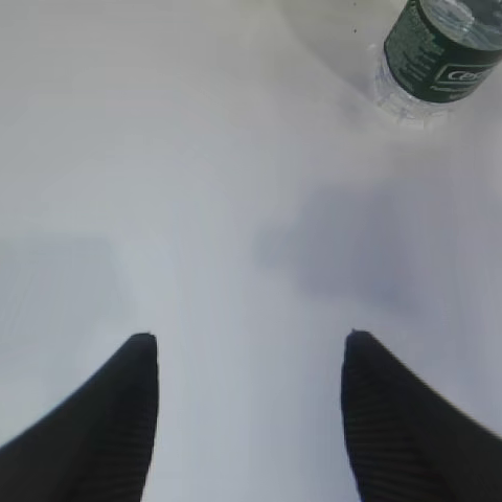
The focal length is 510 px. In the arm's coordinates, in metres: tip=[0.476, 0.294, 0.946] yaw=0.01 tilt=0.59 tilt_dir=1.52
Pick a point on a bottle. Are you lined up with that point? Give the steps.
Bottle: at (445, 44)
Going straight down, the gripper lands at: (231, 357)
Offset right in the image ~ 0.100 m
Offset up in the image ~ 0.151 m
Image right, in the arm's axes = (cos(yaw), sin(yaw)) = (cos(0.01), sin(0.01)) = (1.000, 0.010)
Image up, in the arm's axes = (-sin(yaw), cos(yaw)) = (-0.010, 1.000)
Move = offset right * image right + offset up * image up = 0.100 * (1.000, 0.010) + 0.151 * (-0.010, 1.000) = (0.098, 0.152) m
Goal = tip + move = (0.476, 0.294) + (0.098, 0.152) = (0.574, 0.446) m
Distance to move = sqrt(0.098**2 + 0.152**2) = 0.181 m
Lined up (within 0.02 m)? 0.181 >= 0.02, so no
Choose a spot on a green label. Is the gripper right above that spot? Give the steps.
Green label: at (435, 68)
Going straight down, the gripper lands at: (231, 357)
Offset right in the image ~ 0.102 m
Offset up in the image ~ 0.148 m
Image right, in the arm's axes = (cos(yaw), sin(yaw)) = (cos(0.01), sin(0.01)) = (1.000, 0.010)
Image up, in the arm's axes = (-sin(yaw), cos(yaw)) = (-0.010, 1.000)
Move = offset right * image right + offset up * image up = 0.102 * (1.000, 0.010) + 0.148 * (-0.010, 1.000) = (0.101, 0.149) m
Goal = tip + move = (0.476, 0.294) + (0.101, 0.149) = (0.577, 0.443) m
Distance to move = sqrt(0.101**2 + 0.149**2) = 0.180 m
Lined up (within 0.02 m)? 0.180 >= 0.02, so no
